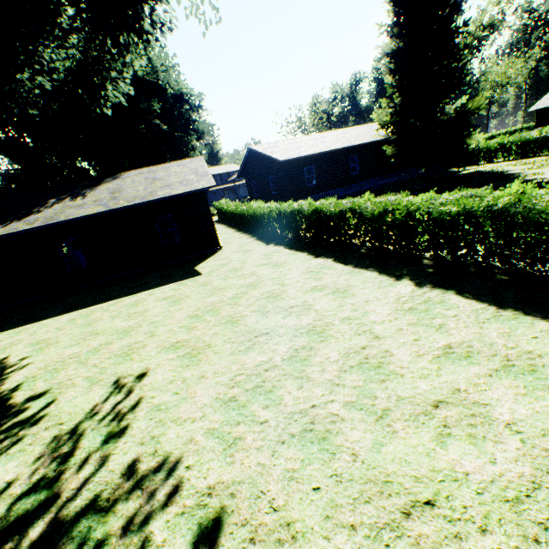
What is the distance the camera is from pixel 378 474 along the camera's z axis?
2895 millimetres

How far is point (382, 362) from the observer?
4453mm

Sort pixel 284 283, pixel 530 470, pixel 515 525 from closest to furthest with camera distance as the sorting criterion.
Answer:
pixel 515 525
pixel 530 470
pixel 284 283

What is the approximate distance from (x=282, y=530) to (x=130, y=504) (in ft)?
6.06

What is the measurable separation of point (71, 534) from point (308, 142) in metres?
28.5

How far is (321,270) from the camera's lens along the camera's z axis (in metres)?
9.16

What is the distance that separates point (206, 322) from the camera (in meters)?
7.35

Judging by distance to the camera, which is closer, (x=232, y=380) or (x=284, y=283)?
(x=232, y=380)

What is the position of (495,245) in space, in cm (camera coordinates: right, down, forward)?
(459, -60, 570)

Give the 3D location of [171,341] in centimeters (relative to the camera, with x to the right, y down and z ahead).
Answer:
(-253, 166, 677)

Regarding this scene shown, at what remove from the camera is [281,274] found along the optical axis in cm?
973

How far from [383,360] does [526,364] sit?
1848mm

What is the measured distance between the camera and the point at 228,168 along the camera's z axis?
73250 millimetres

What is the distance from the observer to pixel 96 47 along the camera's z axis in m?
10.5

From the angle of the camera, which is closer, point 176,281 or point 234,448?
point 234,448

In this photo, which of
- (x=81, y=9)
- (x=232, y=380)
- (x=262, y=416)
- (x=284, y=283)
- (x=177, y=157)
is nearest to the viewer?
(x=262, y=416)

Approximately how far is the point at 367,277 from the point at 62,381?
7.93m

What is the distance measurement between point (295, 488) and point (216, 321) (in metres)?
4.81

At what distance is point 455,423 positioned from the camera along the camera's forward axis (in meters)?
3.23

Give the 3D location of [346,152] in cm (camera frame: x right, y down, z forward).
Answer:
(669, -1143, 2566)

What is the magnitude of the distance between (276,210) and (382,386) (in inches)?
515

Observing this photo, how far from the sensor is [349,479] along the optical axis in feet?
9.58
